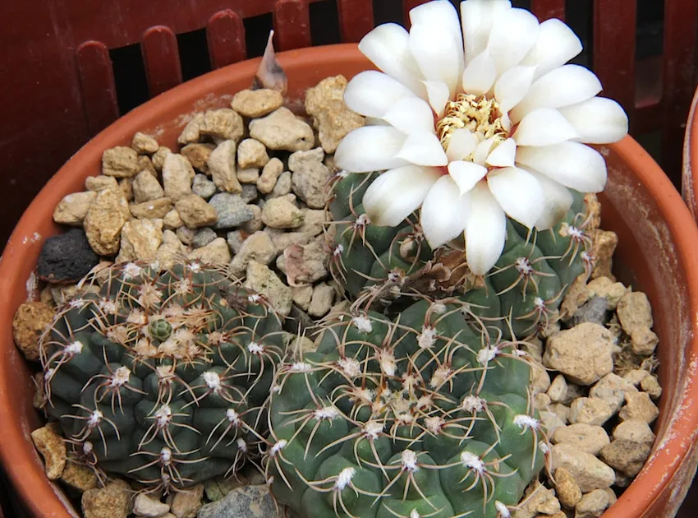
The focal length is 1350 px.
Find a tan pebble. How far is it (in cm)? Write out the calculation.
Pixel: (331, 112)
Endpoints: (325, 78), (336, 149)
Size in pixels = √((336 - 325)² + (149 - 78)²) = 72 px
True size ≈ 1.7 cm
Distance = focal length · true size / size in pixels = 1350 · 1.7 / 72 = 31.9 cm
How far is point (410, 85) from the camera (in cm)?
24.5
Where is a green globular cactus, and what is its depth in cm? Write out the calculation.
Pixel: (491, 294)
Endpoints: (331, 242), (590, 272)
Size in pixels = √((590 - 331)² + (272 - 242)²) = 261 px
True size ≈ 5.1 cm
Distance = focal length · true size / size in pixels = 1350 · 5.1 / 261 = 26.4 cm
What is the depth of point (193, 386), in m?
0.252
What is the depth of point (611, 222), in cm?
30.6
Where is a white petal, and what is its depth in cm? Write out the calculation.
Pixel: (484, 230)
Endpoints: (483, 275), (485, 183)
Size in pixels = √((485 - 483)² + (275 - 183)²) = 92 px
True size ≈ 1.6 cm
Distance = focal length · true size / size in pixels = 1350 · 1.6 / 92 = 23.5 cm
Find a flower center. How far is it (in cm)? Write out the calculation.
Pixel: (471, 119)
Endpoints: (436, 123), (501, 118)
Size in pixels = √((501 - 436)² + (123 - 118)²) = 65 px
True size ≈ 1.2 cm
Distance = focal length · true size / size in pixels = 1350 · 1.2 / 65 = 24.9 cm
